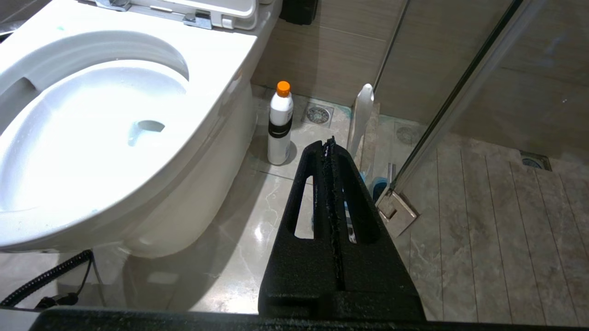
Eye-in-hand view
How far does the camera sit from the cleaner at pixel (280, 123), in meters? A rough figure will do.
0.77 meters
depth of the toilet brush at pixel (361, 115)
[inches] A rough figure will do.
19 inches
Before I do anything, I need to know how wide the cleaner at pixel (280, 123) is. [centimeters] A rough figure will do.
6 centimeters
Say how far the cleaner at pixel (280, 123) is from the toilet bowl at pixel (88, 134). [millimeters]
417 millimeters
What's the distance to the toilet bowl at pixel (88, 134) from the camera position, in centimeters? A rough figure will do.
58 centimeters
